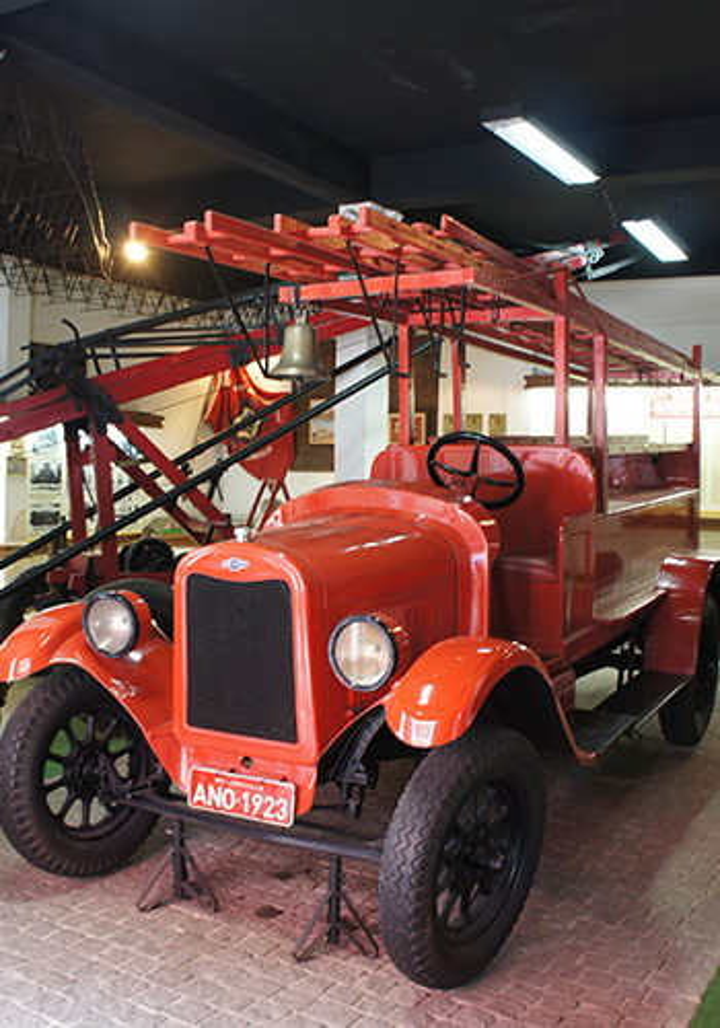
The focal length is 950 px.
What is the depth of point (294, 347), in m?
3.52
